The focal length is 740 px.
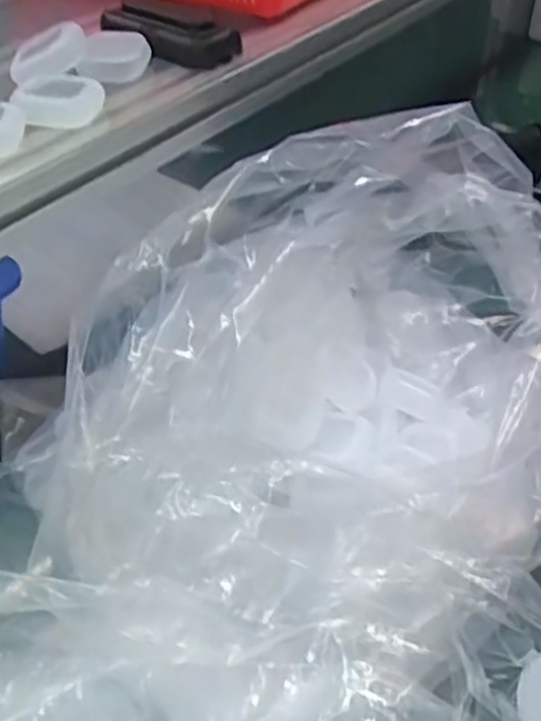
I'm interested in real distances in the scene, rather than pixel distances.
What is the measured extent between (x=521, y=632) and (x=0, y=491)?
0.793 feet

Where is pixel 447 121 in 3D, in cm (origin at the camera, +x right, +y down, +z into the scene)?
(11.9, -16.1, 48.9)

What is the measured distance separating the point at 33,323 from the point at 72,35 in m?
0.379

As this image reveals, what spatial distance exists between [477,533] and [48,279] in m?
0.585

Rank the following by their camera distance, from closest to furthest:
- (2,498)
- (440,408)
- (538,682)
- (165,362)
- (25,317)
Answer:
(538,682), (2,498), (165,362), (440,408), (25,317)

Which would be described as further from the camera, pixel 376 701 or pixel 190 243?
pixel 190 243

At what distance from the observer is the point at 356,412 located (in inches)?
18.87

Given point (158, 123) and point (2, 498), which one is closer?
point (2, 498)

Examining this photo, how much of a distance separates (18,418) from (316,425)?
13.08 inches

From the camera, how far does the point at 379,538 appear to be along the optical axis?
409 mm

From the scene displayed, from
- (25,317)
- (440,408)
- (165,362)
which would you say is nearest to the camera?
(165,362)

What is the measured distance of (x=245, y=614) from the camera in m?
0.362

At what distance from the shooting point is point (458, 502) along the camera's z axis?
1.365 ft

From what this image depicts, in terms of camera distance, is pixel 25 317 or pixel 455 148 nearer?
pixel 455 148

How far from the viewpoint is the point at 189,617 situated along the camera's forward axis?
359 mm

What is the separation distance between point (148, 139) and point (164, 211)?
0.389m

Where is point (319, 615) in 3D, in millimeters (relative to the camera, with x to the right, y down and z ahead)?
(25, 127, 364)

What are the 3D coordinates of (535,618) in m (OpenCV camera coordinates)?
(0.120, 0.116, 0.326)

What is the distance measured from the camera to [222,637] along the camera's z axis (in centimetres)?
36.2

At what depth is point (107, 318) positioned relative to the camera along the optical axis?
16.01 inches

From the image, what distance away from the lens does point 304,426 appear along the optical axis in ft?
1.544

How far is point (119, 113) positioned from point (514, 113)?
1206 mm

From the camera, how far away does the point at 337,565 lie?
1.313ft
